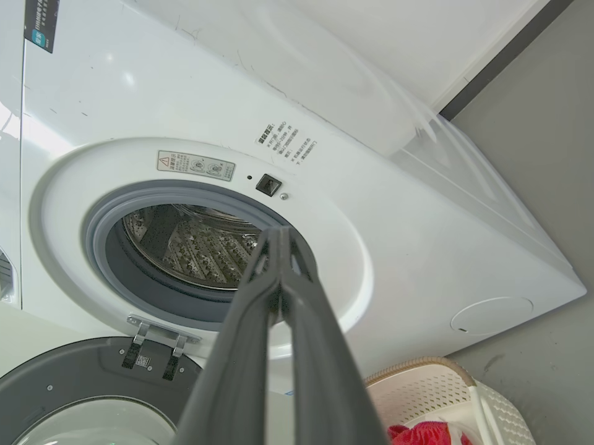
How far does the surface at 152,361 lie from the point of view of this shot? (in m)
0.532 m

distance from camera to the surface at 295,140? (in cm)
27.5 cm

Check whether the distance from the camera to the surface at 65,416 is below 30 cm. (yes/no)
no

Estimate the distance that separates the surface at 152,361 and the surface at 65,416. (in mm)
147 mm

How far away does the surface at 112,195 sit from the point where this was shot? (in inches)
13.7 in

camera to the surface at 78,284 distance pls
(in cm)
48.0 cm

